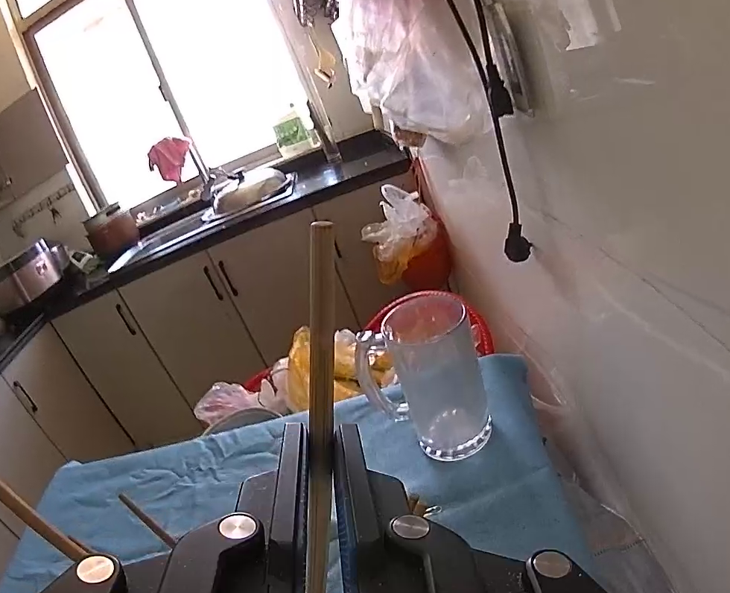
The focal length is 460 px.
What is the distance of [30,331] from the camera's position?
1.32 m

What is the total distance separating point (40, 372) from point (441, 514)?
152.1cm

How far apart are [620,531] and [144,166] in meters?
2.12

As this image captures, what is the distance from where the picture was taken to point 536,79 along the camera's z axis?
0.39 meters

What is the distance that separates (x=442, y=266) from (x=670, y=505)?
3.215 ft

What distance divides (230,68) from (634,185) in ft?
6.01

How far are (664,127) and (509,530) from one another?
335mm

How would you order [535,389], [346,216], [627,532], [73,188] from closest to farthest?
[627,532] < [535,389] < [346,216] < [73,188]

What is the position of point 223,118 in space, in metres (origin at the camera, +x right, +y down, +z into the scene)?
(-0.590, -0.779, 1.804)

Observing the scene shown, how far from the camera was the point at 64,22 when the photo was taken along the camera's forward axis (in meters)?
1.51

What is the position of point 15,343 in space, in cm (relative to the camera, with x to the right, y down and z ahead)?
(-118.4, 14.8, 122.1)

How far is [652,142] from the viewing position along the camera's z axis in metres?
0.26

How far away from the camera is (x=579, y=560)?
0.29 meters

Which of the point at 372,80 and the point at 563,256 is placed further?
the point at 372,80

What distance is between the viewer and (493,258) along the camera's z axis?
33.11 inches

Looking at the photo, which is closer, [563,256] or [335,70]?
[563,256]

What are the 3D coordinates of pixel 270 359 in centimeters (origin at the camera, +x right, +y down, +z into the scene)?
(-33.7, 22.6, 160.9)

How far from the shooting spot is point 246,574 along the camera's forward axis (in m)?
0.07

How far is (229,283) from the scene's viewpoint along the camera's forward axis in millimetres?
1463

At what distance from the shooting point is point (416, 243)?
3.993 feet

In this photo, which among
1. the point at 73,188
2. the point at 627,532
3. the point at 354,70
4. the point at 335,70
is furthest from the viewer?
the point at 73,188

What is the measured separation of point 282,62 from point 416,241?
3.579 feet

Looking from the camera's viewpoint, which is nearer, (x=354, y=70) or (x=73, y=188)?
(x=354, y=70)
